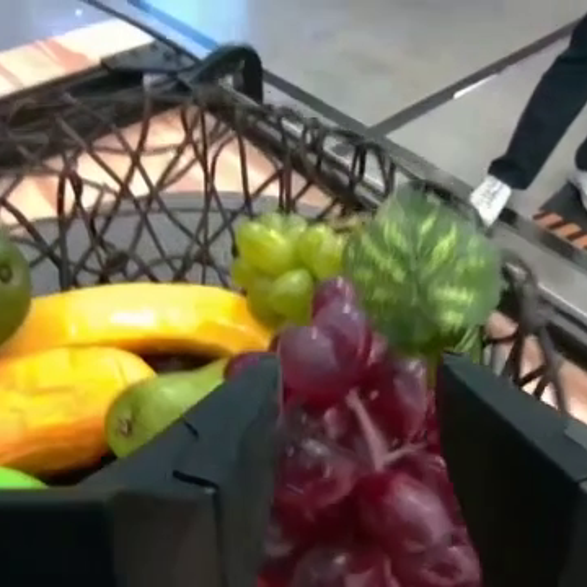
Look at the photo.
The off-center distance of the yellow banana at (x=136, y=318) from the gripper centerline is 3.6 inches left.
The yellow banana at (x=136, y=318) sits 9.3 inches from the camera.
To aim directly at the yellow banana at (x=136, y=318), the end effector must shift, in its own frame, down.
